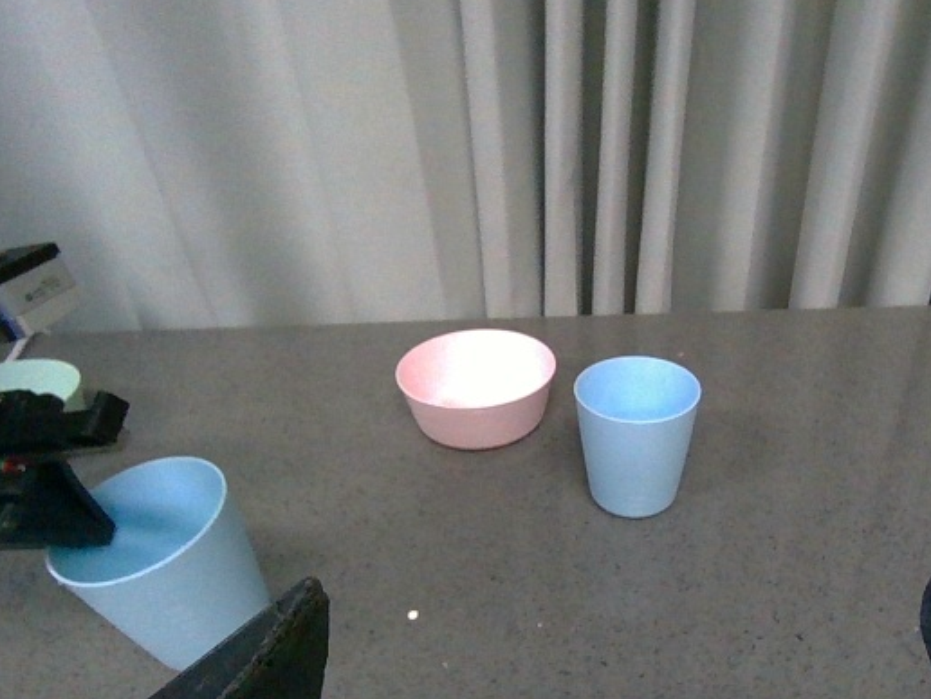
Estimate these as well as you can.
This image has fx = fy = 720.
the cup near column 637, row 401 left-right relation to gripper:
right
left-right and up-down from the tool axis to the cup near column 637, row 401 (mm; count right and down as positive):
39, 148
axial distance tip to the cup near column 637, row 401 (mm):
341
